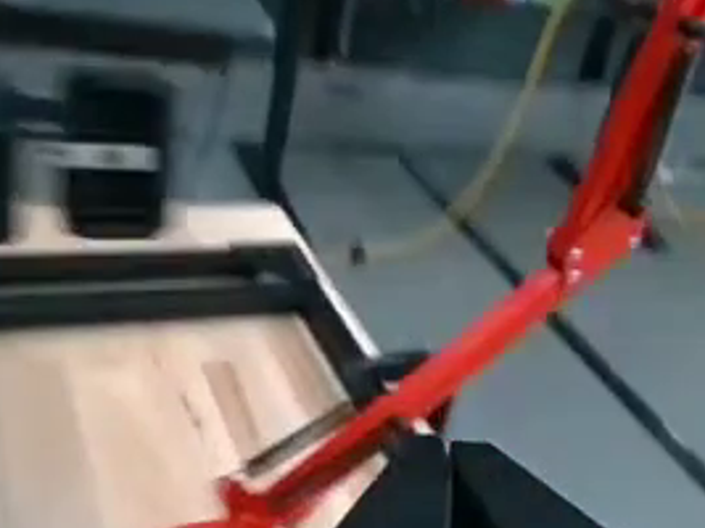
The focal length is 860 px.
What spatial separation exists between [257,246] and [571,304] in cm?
205.2

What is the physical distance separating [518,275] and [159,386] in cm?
225.6

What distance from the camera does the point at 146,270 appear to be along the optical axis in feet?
2.225

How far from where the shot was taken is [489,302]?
2544 millimetres

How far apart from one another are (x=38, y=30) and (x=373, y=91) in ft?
10.649

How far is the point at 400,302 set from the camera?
7.990 ft

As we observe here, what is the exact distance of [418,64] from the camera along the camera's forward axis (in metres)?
4.181

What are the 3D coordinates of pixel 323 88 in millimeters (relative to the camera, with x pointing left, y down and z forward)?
(124, -775, 3881)

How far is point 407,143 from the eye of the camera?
3.522 m

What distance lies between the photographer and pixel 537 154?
376.1cm

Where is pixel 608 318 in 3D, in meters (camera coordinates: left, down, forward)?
(-0.791, 0.169, 2.614)

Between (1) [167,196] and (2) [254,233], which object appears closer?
(1) [167,196]

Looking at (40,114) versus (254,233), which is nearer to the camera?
(40,114)

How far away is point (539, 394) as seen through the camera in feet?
7.141

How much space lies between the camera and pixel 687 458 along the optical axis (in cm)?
206.2

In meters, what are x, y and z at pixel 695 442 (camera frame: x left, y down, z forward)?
(-0.875, 0.454, 2.126)

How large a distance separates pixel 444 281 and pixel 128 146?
2292mm

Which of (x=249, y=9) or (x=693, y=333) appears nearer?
(x=249, y=9)

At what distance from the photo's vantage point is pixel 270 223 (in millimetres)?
816

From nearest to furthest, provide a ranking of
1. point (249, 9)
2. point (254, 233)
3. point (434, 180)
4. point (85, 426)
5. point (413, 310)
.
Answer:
point (85, 426)
point (254, 233)
point (249, 9)
point (413, 310)
point (434, 180)

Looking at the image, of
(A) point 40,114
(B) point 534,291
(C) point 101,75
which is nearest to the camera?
(A) point 40,114

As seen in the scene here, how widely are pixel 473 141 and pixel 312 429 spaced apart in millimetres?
3424
